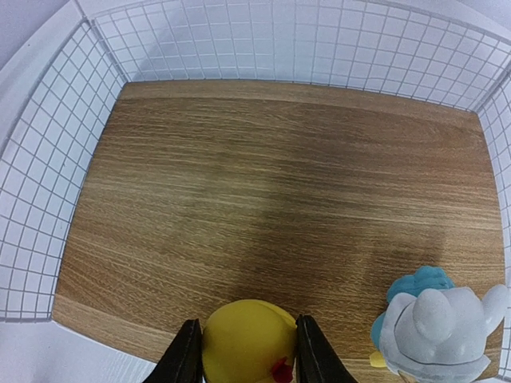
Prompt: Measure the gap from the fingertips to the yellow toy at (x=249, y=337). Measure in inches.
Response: The fingertips are 0.5 in from the yellow toy at (x=249, y=337).

